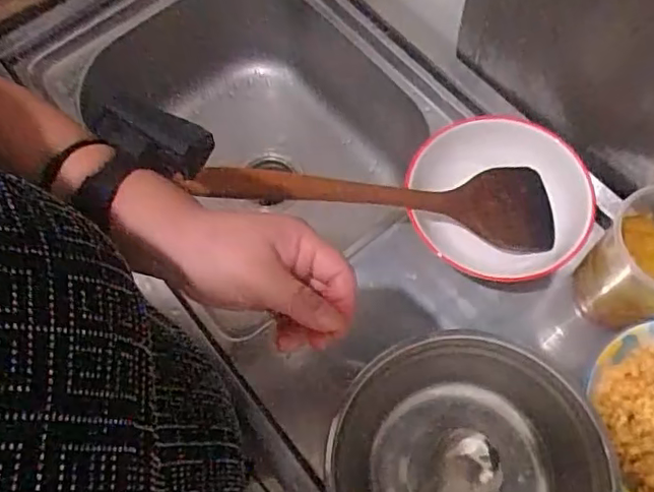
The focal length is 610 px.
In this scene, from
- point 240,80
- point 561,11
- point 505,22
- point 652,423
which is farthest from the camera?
point 240,80

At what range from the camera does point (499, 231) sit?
0.62 metres

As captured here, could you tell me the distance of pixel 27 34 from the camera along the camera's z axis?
2.381 feet

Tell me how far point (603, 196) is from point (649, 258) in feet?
0.41

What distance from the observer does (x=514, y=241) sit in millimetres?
619

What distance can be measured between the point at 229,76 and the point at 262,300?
0.65 metres

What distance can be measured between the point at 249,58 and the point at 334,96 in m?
0.14

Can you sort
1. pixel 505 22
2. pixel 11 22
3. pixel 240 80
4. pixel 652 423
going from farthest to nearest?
pixel 240 80 > pixel 11 22 > pixel 505 22 > pixel 652 423

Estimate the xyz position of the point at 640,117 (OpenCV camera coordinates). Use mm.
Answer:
(300, -123, 582)

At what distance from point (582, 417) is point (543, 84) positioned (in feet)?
1.15

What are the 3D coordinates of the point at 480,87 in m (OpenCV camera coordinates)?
(0.176, -0.181, 0.698)

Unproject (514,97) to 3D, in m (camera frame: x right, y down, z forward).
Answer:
(0.206, -0.164, 0.669)

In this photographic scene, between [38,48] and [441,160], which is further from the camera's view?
[38,48]

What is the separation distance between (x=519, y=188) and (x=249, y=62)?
0.47m

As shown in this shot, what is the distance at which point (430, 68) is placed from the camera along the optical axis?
2.342 feet

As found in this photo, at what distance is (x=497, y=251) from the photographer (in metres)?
0.61

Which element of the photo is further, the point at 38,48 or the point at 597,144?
the point at 38,48

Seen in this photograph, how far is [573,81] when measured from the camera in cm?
62.4

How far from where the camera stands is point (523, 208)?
2.061ft

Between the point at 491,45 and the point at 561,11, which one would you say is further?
the point at 491,45

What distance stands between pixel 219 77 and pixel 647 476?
75.1cm

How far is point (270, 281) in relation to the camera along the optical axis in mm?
356

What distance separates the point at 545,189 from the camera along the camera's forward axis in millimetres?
637
